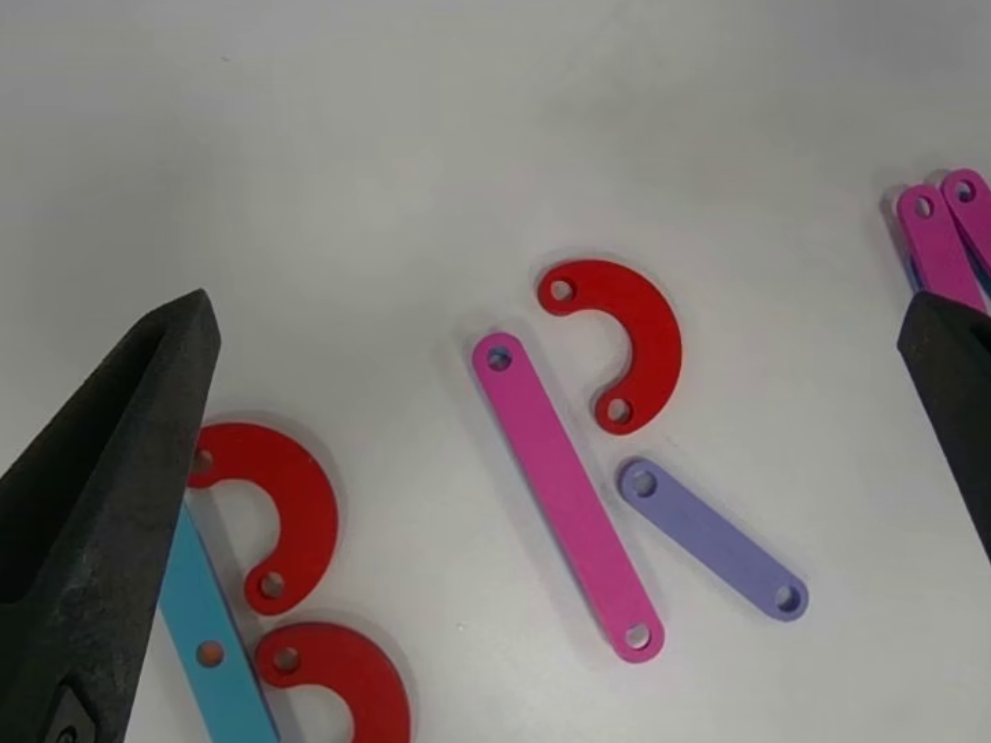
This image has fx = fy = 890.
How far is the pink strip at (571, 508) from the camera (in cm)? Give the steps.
Actual span ≈ 13.1 cm
Endpoints: (486, 336), (647, 659)
Span in the image = √((647 - 486)² + (659 - 336)²) = 361 px
Distance from the camera = focal length · actual span / span in the image = 890 · 13.1 / 361 = 32.3 cm
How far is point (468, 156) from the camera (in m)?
0.345
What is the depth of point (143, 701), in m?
0.309
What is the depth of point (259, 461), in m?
0.317
